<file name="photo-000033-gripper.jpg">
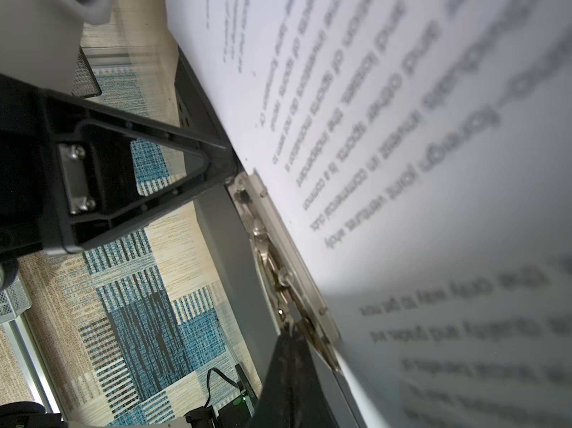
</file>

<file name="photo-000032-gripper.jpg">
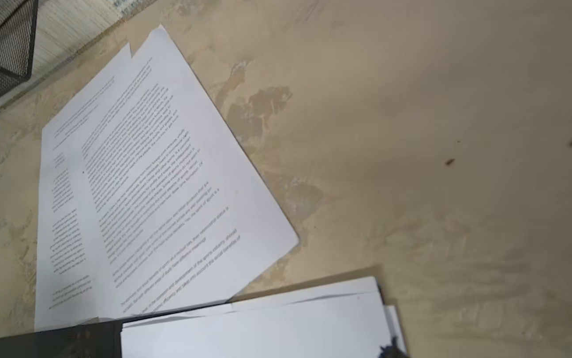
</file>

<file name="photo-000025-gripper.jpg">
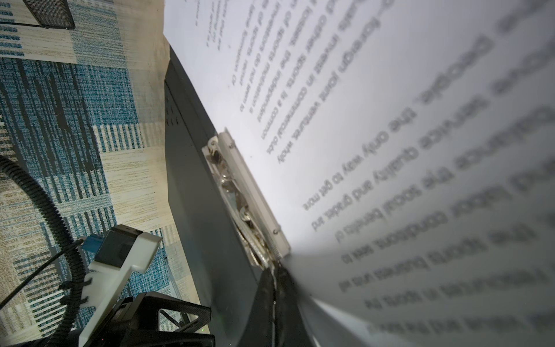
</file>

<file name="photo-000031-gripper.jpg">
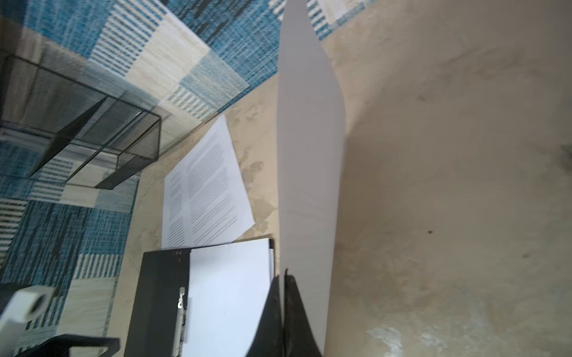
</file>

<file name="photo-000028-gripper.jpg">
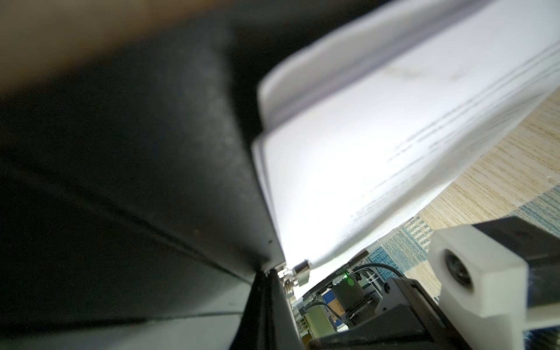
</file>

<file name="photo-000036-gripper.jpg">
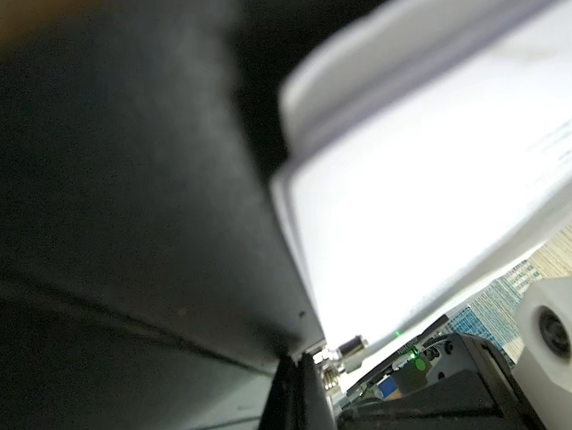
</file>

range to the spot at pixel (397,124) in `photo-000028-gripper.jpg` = 2.4 inches
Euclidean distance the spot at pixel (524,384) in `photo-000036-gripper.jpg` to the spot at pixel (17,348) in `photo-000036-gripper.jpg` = 8.9 inches
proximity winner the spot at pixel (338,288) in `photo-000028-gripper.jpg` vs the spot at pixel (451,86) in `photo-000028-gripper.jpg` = the spot at pixel (451,86) in `photo-000028-gripper.jpg`
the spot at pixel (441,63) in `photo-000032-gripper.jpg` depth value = 8.1 inches
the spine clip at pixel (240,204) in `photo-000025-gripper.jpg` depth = 4.4 inches
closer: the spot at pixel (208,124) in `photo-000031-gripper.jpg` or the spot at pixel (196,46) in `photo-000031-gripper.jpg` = the spot at pixel (196,46) in `photo-000031-gripper.jpg`
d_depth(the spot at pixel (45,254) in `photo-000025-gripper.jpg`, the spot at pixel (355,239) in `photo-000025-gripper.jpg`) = 17.4 inches
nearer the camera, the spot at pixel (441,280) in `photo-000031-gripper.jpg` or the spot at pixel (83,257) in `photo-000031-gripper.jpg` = the spot at pixel (441,280) in `photo-000031-gripper.jpg`
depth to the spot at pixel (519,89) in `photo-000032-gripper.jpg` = 7.3 inches
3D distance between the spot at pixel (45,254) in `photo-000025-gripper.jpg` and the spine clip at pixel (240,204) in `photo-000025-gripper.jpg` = 28.3 inches
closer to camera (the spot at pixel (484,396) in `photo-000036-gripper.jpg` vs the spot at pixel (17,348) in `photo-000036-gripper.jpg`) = the spot at pixel (17,348) in `photo-000036-gripper.jpg`
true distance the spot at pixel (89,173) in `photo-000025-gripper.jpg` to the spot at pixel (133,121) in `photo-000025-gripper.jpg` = 6.9 inches
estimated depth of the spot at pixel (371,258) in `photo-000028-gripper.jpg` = 27.5 inches
